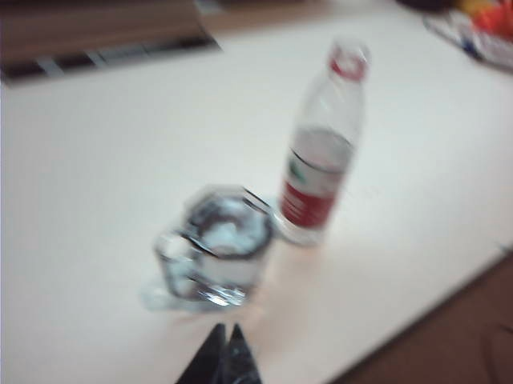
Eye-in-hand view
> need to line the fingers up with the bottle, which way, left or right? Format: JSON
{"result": "right"}
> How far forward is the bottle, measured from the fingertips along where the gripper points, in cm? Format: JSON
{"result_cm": 25.8}
